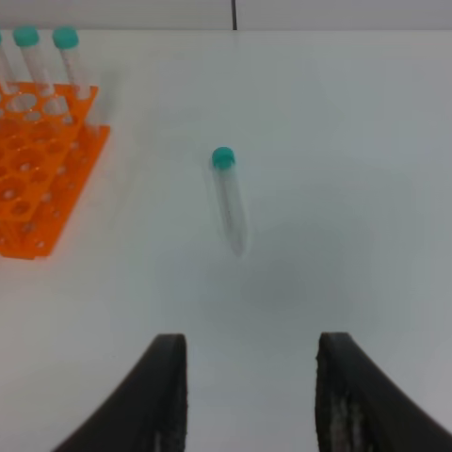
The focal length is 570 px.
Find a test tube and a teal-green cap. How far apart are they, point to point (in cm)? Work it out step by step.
Test tube: at (223, 157), depth ≈ 52.8 cm
Teal-green cap: at (64, 37), depth ≈ 47.5 cm
Gap across the image ≈ 15.9 cm
Depth gap = 52.8 - 47.5 = 5.3 cm
Total distance = √(gap across the image² + depth gap²) = √(15.9² + 5.3²) = 16.8 cm
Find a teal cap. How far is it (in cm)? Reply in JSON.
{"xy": [24, 35], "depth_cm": 48.0}
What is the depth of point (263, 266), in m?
0.46
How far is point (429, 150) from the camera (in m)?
0.54
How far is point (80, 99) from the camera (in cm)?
52.2
